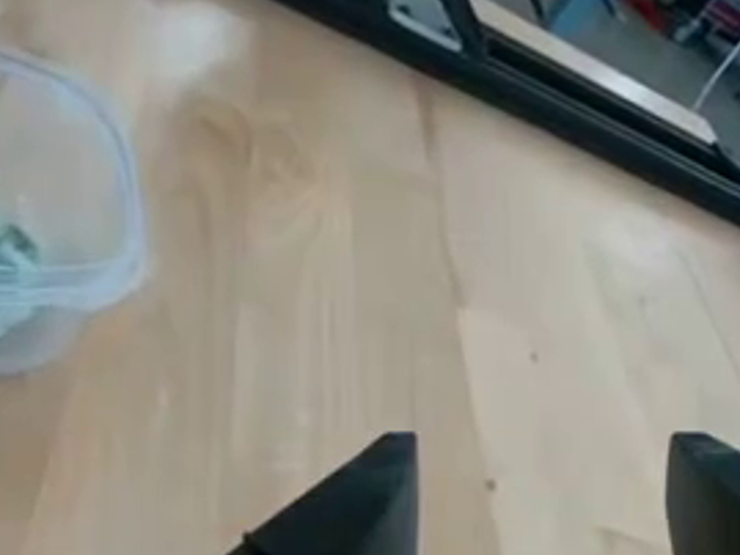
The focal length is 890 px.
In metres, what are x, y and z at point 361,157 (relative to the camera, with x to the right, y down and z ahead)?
(-0.003, -0.056, 0.422)

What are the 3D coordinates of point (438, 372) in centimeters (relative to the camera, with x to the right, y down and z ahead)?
(2.7, 3.6, 33.6)

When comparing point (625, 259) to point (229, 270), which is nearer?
point (229, 270)

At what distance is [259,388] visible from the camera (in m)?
0.285

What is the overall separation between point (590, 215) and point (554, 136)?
8.2 centimetres

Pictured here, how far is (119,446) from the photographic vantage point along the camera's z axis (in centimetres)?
24.6

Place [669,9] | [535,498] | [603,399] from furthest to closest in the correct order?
[669,9], [603,399], [535,498]

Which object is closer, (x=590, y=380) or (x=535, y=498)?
(x=535, y=498)

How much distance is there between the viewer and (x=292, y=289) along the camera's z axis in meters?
0.330

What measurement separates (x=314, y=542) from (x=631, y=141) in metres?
0.545

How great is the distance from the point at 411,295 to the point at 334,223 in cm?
4.4

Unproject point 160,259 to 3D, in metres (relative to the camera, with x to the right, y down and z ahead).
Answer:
(-0.069, -0.006, 0.307)

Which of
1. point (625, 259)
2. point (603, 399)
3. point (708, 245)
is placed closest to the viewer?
point (603, 399)

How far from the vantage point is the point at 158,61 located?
1.302 ft

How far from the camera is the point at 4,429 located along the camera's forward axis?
0.766 ft

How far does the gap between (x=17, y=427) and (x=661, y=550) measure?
227mm

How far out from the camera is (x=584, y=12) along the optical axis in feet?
7.810

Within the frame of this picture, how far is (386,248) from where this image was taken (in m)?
0.379

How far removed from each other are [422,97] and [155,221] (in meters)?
0.228

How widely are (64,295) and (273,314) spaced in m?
0.100

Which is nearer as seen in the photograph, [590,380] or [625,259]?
[590,380]

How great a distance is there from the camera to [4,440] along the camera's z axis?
231 millimetres

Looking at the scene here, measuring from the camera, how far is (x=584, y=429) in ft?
1.159
